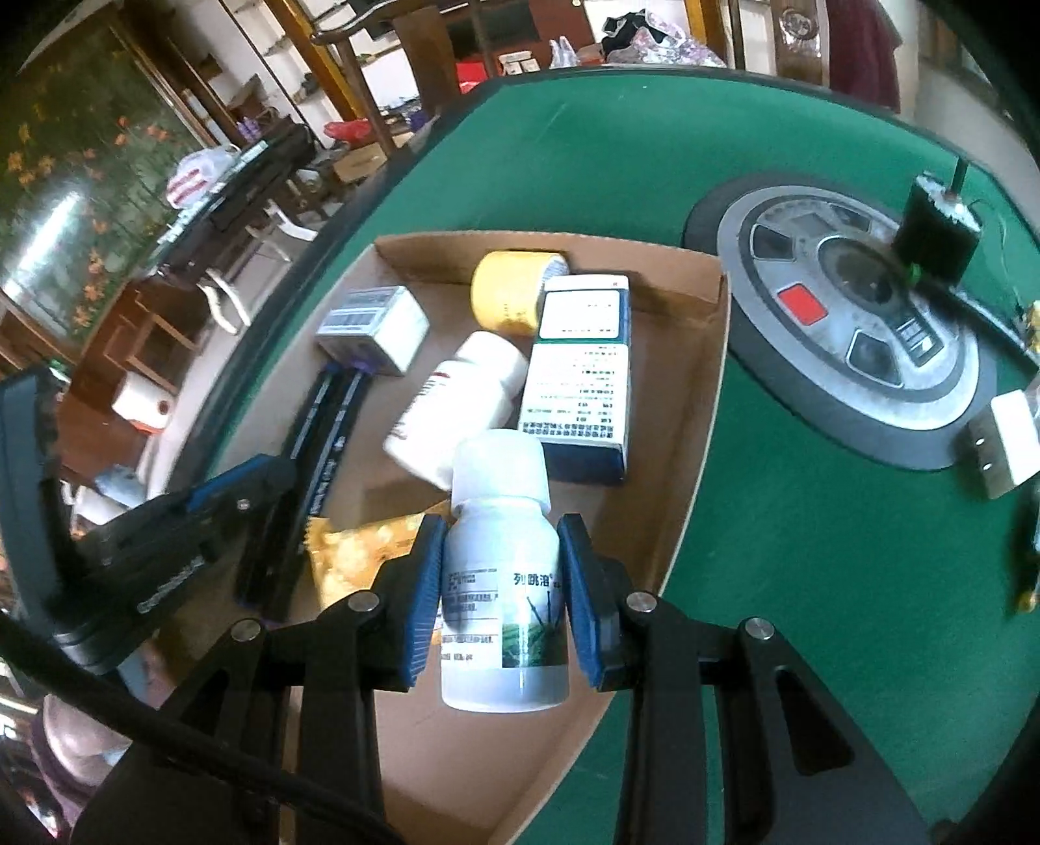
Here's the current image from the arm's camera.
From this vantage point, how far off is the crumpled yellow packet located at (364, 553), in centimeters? ~13.7 centimeters.
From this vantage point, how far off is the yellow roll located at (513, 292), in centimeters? ~15.6 centimeters.
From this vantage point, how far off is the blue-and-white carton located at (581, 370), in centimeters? ~13.5 centimeters.
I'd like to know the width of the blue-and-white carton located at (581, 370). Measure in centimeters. ~3.6 centimeters.
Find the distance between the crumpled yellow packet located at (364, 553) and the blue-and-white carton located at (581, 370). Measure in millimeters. ~102 millimeters.
